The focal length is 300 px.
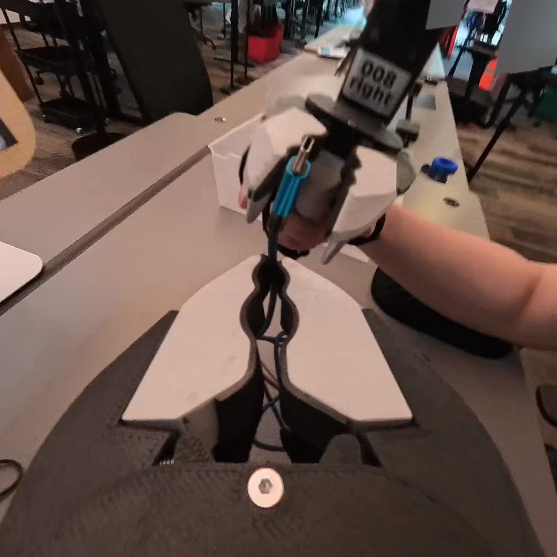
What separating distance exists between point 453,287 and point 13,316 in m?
0.47

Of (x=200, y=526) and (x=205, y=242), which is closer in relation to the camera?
(x=200, y=526)

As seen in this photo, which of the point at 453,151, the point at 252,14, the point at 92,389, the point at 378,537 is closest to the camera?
the point at 378,537

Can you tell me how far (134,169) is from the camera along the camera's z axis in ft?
1.81

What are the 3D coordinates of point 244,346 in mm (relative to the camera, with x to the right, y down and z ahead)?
(-10, 19, 81)

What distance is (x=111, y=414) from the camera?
0.06 meters

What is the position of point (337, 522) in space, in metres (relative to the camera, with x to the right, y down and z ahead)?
(0.009, 0.038, 0.046)

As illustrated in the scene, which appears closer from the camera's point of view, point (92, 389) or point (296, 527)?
point (296, 527)

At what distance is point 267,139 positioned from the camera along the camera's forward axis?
13.8cm

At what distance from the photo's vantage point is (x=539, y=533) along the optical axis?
0.25 metres

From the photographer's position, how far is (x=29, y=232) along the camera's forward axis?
1.333ft

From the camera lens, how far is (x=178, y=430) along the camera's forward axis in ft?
0.20

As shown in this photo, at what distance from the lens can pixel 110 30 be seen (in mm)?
705

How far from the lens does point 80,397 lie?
0.224 ft

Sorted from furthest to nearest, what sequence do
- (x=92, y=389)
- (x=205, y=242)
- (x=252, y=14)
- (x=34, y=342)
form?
(x=252, y=14) → (x=205, y=242) → (x=34, y=342) → (x=92, y=389)

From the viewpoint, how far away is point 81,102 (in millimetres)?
2135

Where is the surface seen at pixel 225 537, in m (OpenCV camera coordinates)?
(-0.008, 0.039, 0.044)

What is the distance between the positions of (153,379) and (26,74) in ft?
12.10

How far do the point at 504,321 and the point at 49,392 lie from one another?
1.539ft

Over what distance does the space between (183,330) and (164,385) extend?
1.9cm

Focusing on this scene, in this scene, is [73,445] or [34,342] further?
[34,342]

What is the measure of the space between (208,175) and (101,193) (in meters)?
0.19

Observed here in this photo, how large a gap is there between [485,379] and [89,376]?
429 mm
